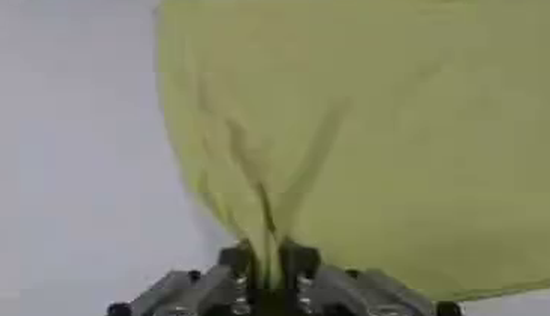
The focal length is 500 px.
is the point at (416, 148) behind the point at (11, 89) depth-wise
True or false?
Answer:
false
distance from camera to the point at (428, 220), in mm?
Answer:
Its depth is about 266 millimetres.
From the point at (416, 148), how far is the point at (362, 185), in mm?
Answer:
Around 54 millimetres, point to point.
